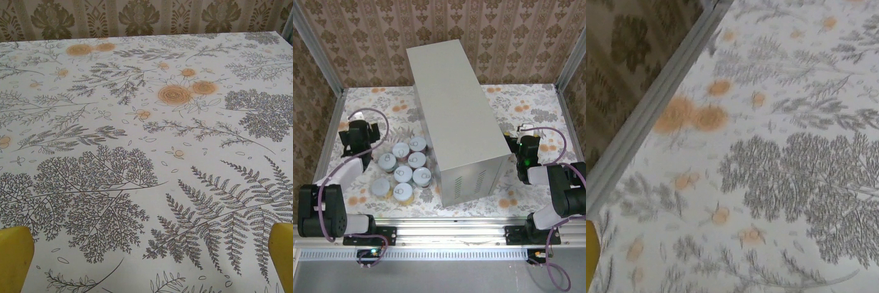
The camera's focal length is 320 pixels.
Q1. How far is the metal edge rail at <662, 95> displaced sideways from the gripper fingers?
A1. Left: 105 mm

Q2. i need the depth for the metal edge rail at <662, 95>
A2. About 370 mm

